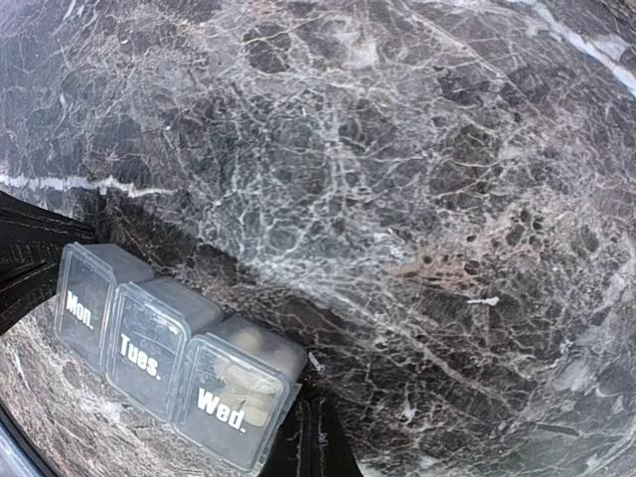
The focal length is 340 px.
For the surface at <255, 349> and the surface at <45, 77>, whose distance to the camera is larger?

the surface at <45, 77>

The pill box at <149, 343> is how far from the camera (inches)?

3.3 inches

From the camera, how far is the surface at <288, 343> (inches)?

3.7 inches

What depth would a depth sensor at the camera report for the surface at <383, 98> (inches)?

3.2 inches

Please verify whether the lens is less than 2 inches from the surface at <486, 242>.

no

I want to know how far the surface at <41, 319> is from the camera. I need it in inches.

5.6 inches

